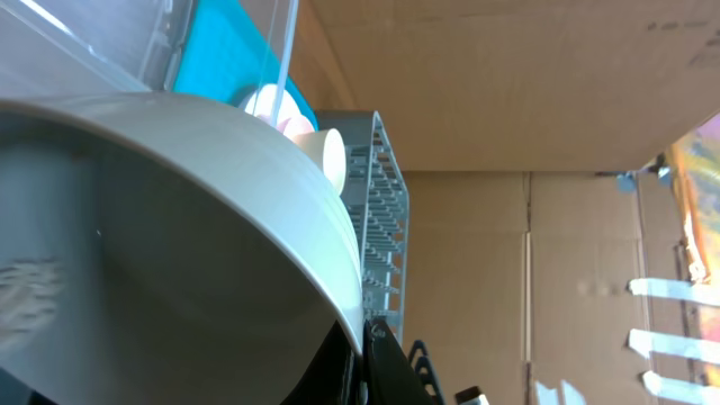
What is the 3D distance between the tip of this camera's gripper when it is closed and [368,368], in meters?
0.025

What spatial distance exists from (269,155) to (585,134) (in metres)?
1.012

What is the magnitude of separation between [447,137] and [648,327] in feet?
2.470

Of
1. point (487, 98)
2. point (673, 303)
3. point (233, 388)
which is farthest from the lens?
point (673, 303)

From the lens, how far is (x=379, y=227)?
2.845ft

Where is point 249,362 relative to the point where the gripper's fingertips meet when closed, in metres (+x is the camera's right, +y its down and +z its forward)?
(-0.041, 0.026, 0.042)

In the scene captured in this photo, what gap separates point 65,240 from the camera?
0.115 meters

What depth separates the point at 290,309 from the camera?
136 millimetres

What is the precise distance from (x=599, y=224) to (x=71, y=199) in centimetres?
125.8

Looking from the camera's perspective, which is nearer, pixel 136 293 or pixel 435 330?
pixel 136 293

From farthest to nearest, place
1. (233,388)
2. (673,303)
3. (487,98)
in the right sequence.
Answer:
1. (673,303)
2. (487,98)
3. (233,388)

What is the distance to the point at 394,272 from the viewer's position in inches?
38.27

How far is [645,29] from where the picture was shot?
57.9 centimetres

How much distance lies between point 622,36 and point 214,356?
2.450 feet

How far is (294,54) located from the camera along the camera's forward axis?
520 millimetres

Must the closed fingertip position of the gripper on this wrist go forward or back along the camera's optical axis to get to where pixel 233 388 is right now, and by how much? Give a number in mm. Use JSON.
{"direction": "forward", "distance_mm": 37}

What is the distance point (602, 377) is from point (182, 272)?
3.906ft

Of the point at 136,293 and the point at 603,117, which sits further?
the point at 603,117

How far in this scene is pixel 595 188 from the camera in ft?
3.650

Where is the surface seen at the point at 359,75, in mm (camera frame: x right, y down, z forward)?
(-3, -262, 750)

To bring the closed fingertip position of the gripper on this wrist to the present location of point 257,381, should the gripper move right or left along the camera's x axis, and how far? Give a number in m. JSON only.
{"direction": "left", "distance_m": 0.037}

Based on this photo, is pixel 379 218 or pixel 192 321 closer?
pixel 192 321

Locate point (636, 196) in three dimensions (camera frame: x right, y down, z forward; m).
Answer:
(0.818, -0.022, 1.075)

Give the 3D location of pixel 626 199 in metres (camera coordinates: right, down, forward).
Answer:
(0.792, -0.012, 1.081)

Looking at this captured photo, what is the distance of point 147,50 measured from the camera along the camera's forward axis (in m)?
0.269

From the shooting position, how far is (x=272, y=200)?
0.074m

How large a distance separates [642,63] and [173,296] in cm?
82.4
